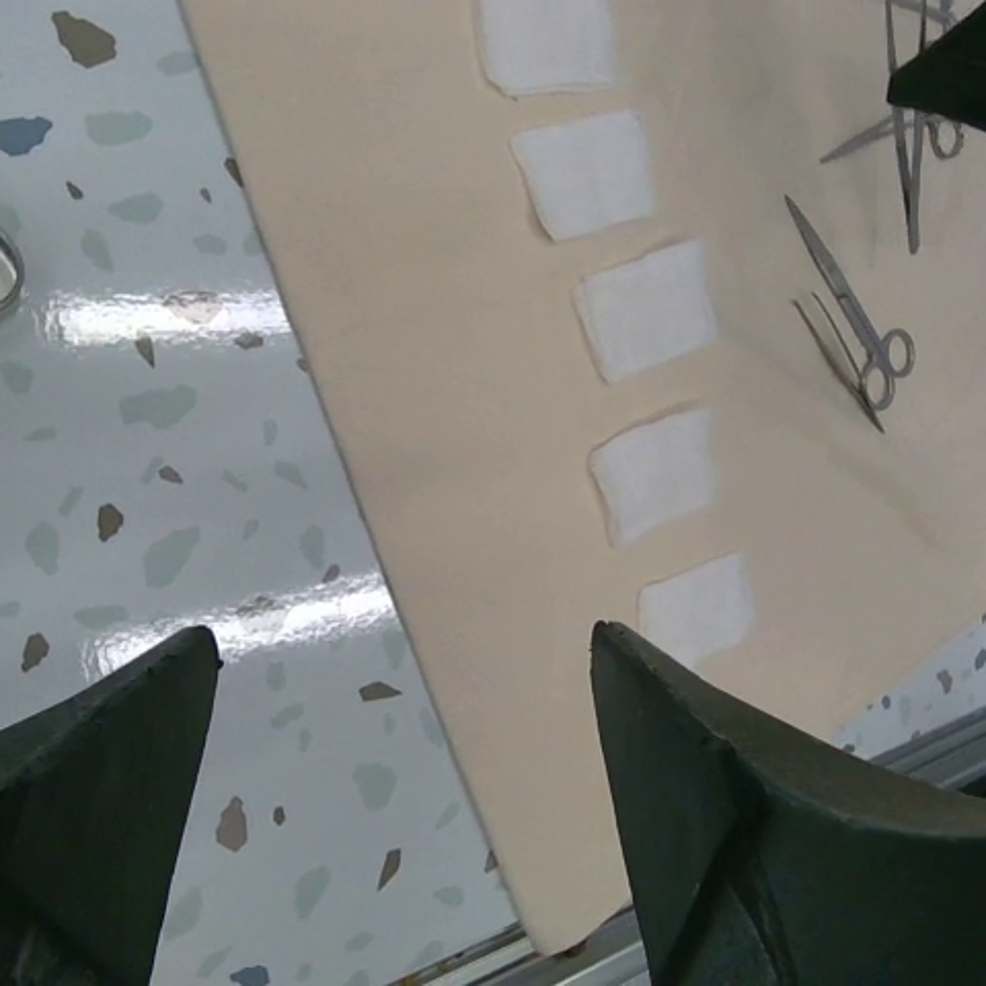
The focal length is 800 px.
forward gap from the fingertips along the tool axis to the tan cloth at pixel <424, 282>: 19 cm.
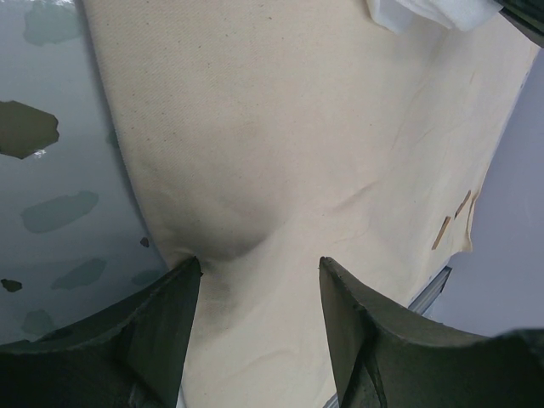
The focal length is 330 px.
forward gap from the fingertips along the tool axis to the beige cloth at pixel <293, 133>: 6 cm.
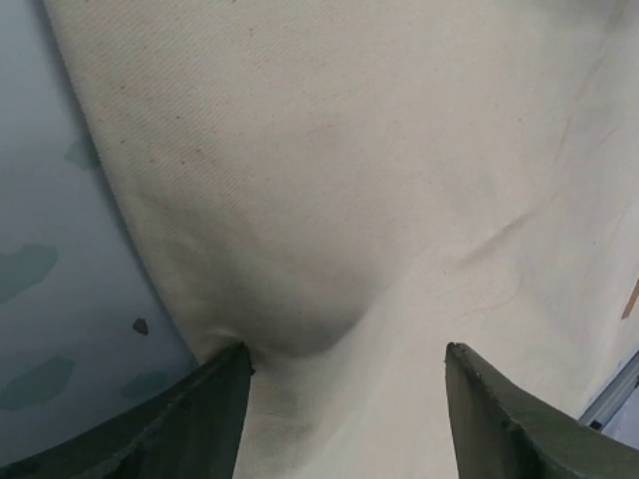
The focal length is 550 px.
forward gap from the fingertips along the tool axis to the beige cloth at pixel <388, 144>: 5 cm.
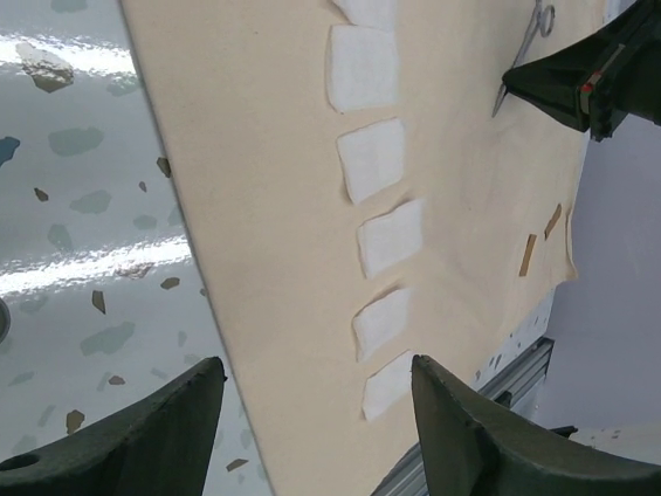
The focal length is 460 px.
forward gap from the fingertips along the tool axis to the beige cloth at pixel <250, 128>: 14 cm.
